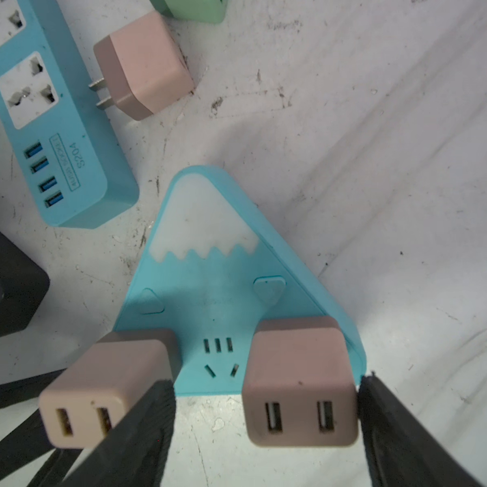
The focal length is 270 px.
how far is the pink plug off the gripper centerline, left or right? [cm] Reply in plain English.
Looks like 1.4 cm to the right.
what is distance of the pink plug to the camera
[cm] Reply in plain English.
Close to 9.5 cm.
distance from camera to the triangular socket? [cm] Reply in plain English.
Looks like 13.9 cm.
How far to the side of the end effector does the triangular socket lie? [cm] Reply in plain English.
Maybe 2.2 cm to the left.
